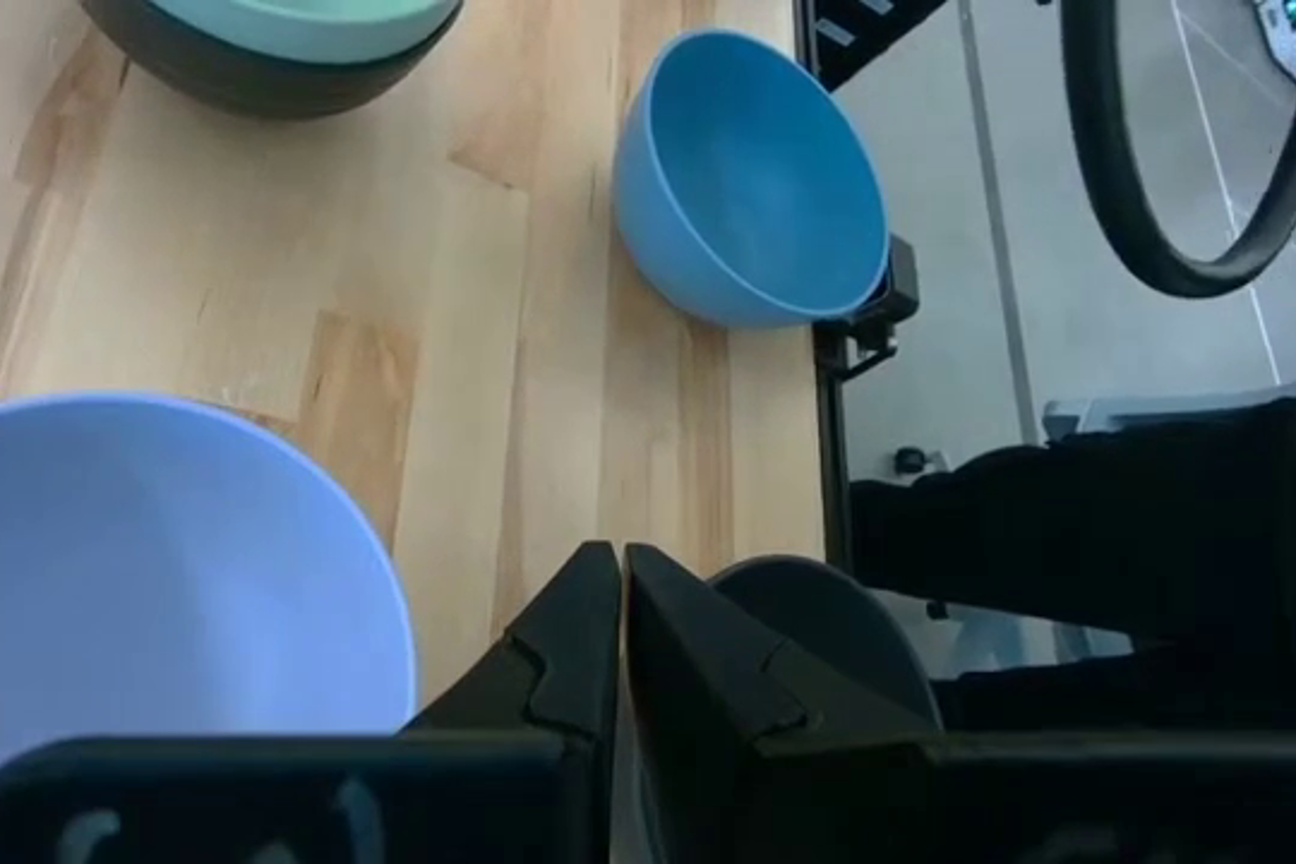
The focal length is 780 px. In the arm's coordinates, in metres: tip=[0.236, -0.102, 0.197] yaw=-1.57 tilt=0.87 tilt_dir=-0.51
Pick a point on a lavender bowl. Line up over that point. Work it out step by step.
Lavender bowl: pixel (61, 598)
Going straight down, the gripper lands at: (331, 667)
Error right in the picture ≈ -0.074 m
Error up in the picture ≈ 0.019 m
Picture right, in the arm's axes = (cos(yaw), sin(yaw)) = (cos(-1.57), sin(-1.57)) = (0.001, -1.000)
Picture up, in the arm's axes = (-sin(yaw), cos(yaw)) = (1.000, 0.001)
Move = error right × picture right + error up × picture up = -0.074 × (0.001, -1.000) + 0.019 × (1.000, 0.001) = (0.019, 0.074) m
New position = tip + move = (0.236, -0.102) + (0.019, 0.074) = (0.255, -0.028) m
Distance to move = √(0.019² + 0.074²) = 0.076 m
Already lined up (within 0.02 m)? 0.076 ≥ 0.02, so no
